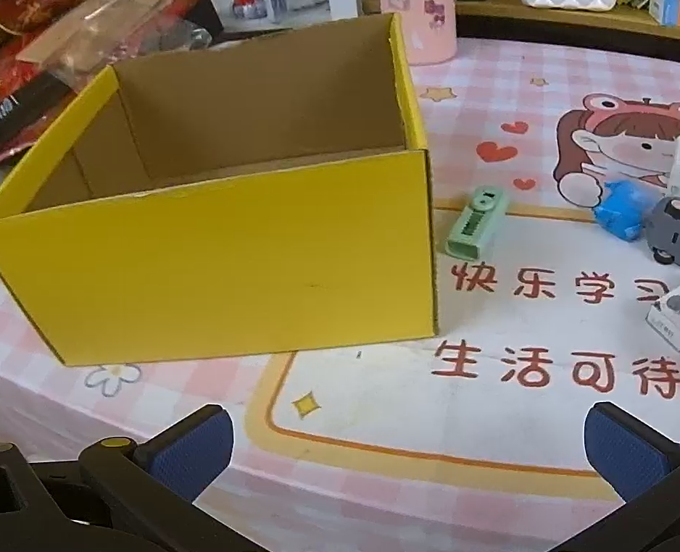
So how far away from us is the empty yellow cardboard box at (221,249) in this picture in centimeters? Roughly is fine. 26 centimetres
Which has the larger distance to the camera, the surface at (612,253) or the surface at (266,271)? the surface at (612,253)
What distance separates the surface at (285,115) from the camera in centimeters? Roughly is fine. 45 centimetres
